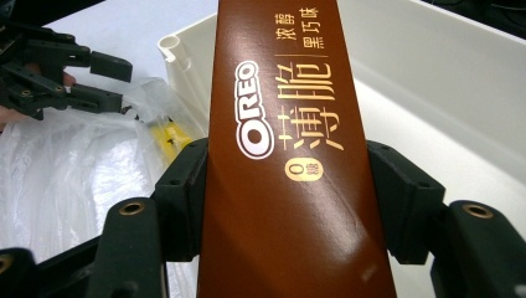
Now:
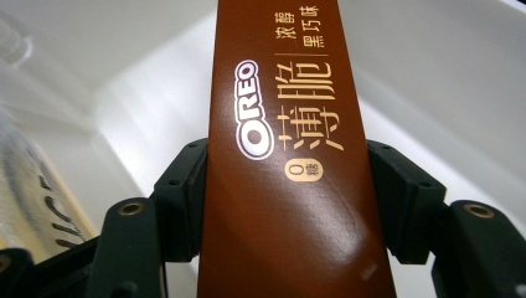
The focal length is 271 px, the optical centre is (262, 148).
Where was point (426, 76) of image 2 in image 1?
[446, 87]
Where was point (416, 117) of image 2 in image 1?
[441, 118]
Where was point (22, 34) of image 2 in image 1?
[188, 55]
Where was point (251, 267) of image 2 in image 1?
moved
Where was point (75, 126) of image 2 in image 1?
[201, 114]
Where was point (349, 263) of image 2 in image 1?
moved
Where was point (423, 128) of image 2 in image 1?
[447, 126]
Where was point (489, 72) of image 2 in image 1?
[489, 80]
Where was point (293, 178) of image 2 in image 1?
moved
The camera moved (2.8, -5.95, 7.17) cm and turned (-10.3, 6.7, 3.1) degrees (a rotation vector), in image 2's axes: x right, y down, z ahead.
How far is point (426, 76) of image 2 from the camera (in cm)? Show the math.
Same point in image 1: (446, 87)
Lens distortion: small
Corrected for the turn = (446, 87) rotated by (10.3, -6.7, -3.1) degrees = (407, 30)
Parallax in y = 30 − 76 = -46 px
Pixels from centre = 30 − 148 = -118 px
Depth = (focal length × move down − pixels from centre × move ahead) ÷ parallax = (271 × (-5.95) − (-118) × 7.17) ÷ (-46) = (-1612.45 − (-846.06)) ÷ (-46) = -766.39 ÷ (-46) = 16.7 cm
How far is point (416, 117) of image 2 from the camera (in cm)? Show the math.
Same point in image 1: (441, 118)
Lens distortion: small
Corrected for the turn = (441, 118) rotated by (10.3, -6.7, -3.1) degrees = (401, 62)
Parallax in y = 62 − 117 = -55 px
Pixels from centre = 62 − 148 = -86 px
Depth = (focal length × move down − pixels from centre × move ahead) ÷ parallax = (271 × (-5.95) − (-86) × 7.17) ÷ (-55) = (-1612.45 − (-616.62)) ÷ (-55) = -995.83 ÷ (-55) = 18.1 cm
